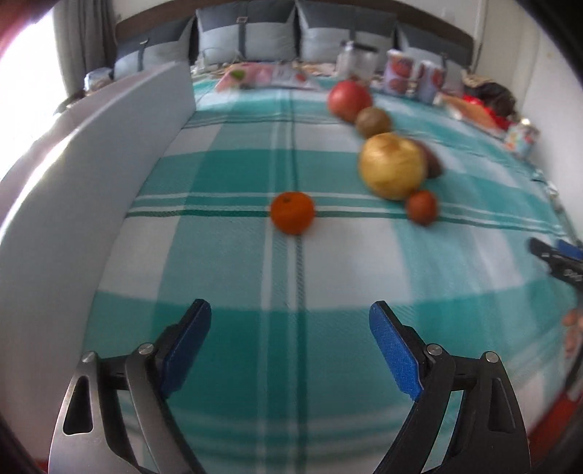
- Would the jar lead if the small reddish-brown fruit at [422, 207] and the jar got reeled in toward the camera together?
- no
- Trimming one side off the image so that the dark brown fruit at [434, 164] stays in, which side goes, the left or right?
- left
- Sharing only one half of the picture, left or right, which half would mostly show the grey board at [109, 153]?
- left
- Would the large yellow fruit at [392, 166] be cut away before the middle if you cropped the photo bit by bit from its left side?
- no
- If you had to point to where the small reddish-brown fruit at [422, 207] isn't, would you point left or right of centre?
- left
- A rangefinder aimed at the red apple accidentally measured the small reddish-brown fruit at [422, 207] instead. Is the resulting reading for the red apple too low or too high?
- too low
